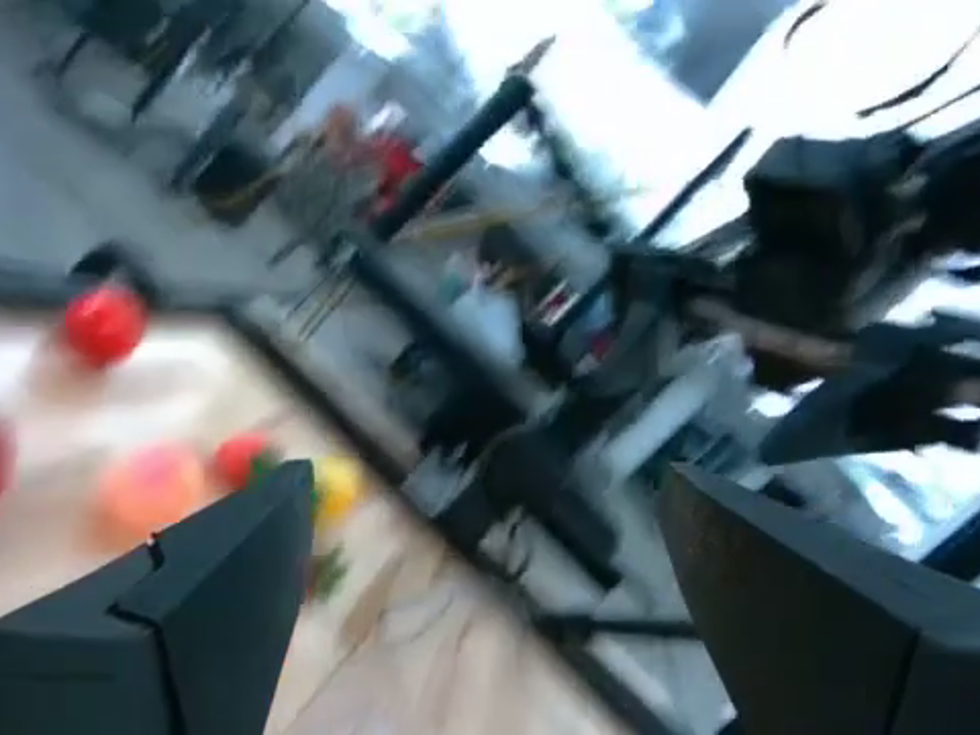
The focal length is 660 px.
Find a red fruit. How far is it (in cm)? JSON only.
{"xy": [105, 323], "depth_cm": 47.4}
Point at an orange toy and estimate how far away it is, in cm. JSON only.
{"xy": [154, 491], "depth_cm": 36.1}
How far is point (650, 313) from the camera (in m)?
0.334
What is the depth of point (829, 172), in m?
0.275
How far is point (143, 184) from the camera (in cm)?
337.0
